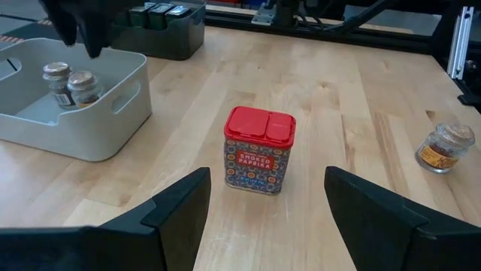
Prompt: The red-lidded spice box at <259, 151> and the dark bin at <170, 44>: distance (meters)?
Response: About 0.345 m.

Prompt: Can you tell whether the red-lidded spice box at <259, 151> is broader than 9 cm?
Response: No.

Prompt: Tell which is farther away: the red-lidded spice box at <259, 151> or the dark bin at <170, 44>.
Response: The dark bin.

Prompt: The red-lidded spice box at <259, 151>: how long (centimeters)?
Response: About 9.1 cm.

